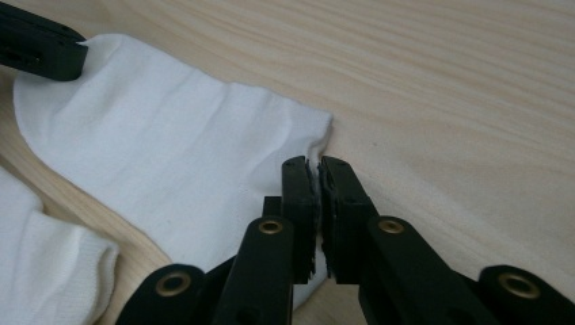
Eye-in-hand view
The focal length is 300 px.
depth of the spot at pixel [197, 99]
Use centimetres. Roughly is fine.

Depth: 14 cm.

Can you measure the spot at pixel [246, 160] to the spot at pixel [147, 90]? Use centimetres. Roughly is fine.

It comes to 8 cm.

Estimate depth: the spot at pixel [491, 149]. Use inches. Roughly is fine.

Its depth is about 5 in.

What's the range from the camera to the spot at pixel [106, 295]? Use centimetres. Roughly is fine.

The spot at pixel [106, 295] sits about 11 cm away.

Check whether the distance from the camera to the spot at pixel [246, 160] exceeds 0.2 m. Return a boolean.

false

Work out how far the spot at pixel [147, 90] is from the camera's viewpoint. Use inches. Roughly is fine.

6 in.

